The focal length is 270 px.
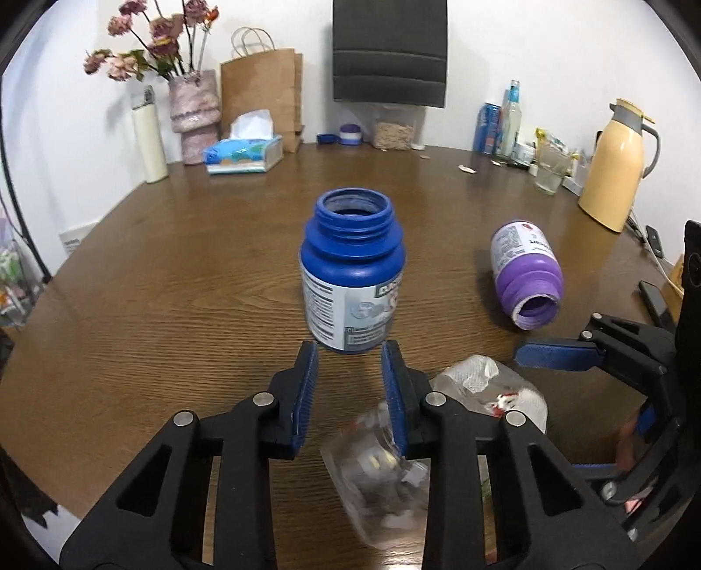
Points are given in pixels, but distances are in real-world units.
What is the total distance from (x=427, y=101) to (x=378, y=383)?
1.908 feet

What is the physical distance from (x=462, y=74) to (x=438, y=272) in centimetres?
67.3

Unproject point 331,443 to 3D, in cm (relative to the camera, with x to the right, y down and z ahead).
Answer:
(-1.0, 9.3, 13.3)

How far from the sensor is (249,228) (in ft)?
1.018

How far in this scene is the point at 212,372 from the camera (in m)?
0.167

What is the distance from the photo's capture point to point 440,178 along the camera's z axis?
1.514ft

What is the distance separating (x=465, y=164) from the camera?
1.839 ft

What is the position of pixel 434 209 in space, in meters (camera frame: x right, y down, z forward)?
(0.121, -0.098, 0.357)

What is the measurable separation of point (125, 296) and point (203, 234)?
12.7cm

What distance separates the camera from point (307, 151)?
573mm

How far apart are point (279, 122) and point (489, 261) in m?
0.528

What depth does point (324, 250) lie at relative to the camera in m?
0.136

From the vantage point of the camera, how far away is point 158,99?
1.473 feet

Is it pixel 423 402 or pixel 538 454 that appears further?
pixel 423 402

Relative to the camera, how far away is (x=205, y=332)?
192 millimetres

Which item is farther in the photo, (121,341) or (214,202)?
(214,202)

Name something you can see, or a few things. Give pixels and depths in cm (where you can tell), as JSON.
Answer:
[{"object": "tissue box", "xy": [243, 154], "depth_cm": 43.5}, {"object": "yellow thermos", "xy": [614, 167]}, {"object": "purple jar", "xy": [526, 272], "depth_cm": 17.3}, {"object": "upright blue jar", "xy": [353, 272], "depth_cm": 13.8}]

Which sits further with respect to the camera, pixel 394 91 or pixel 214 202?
pixel 394 91
